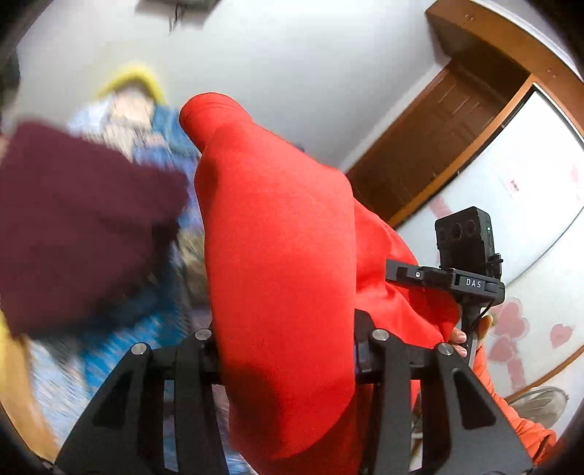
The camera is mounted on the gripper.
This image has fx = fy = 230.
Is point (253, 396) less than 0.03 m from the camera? no
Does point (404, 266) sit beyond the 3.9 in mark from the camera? yes
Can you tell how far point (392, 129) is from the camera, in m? 1.876 m
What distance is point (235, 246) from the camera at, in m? 0.081 m
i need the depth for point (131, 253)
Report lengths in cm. 19.0 cm
